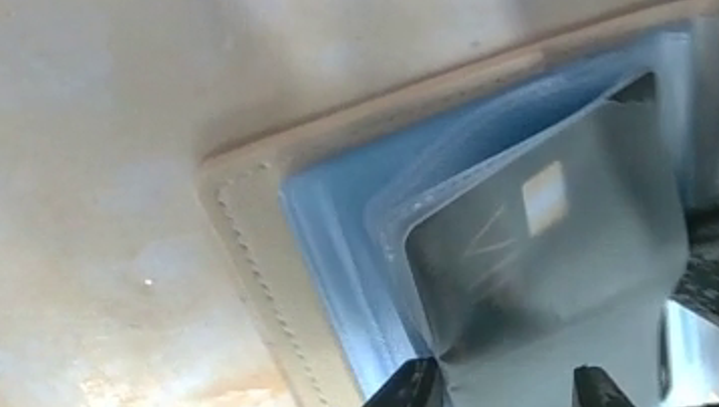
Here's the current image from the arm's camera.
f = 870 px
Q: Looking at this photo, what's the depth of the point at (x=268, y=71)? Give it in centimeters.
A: Approximately 13.4 centimeters.
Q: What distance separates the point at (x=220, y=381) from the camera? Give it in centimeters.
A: Approximately 16.6 centimeters.
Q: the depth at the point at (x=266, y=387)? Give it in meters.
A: Approximately 0.169 meters.
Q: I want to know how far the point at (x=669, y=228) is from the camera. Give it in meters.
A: Approximately 0.148 meters.
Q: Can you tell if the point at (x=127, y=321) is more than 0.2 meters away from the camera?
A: No.
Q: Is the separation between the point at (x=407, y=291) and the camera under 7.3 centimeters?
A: No.
